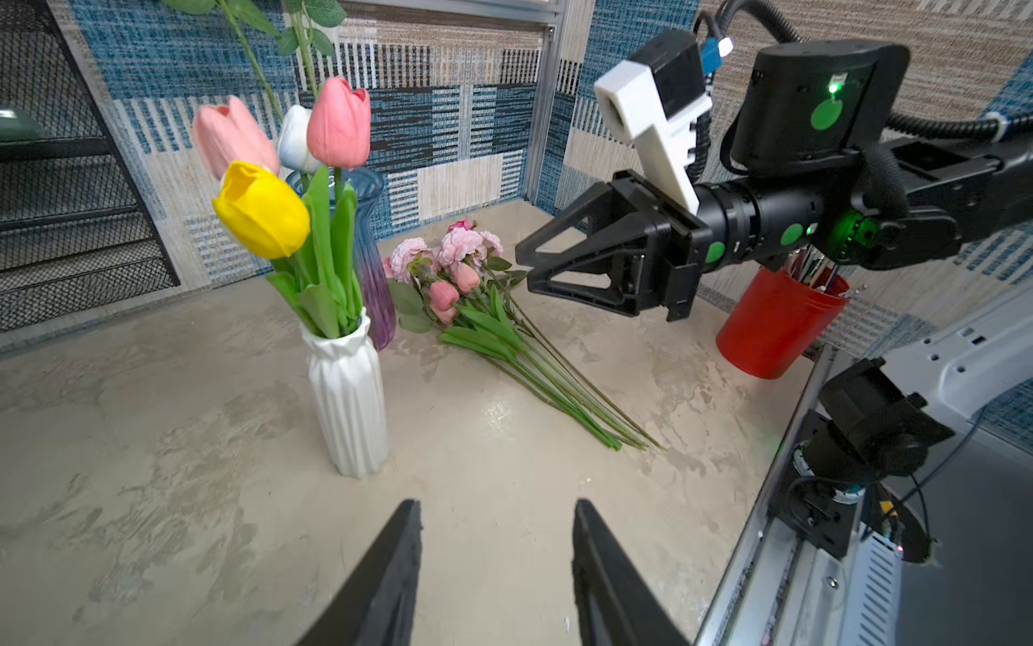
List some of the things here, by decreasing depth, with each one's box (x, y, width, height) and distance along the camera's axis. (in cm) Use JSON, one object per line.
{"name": "pink peony flower", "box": [438, 228, 49, 45], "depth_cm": 58.7}
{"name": "pink peony flower", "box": [388, 238, 52, 46], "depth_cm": 56.9}
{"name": "pink tulip", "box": [452, 263, 28, 30], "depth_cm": 56.2}
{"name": "pink peony flower", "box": [429, 280, 31, 45], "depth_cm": 54.5}
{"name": "red cup", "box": [716, 266, 133, 114], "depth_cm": 51.8}
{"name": "white ceramic vase", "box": [302, 308, 86, 170], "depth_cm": 29.2}
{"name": "white tulip", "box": [277, 104, 46, 70], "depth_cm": 24.9}
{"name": "pink tulip", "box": [307, 77, 64, 92], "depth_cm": 20.0}
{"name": "pink tulip", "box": [193, 96, 87, 84], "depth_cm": 18.6}
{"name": "yellow tulip", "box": [213, 160, 97, 99], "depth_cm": 16.2}

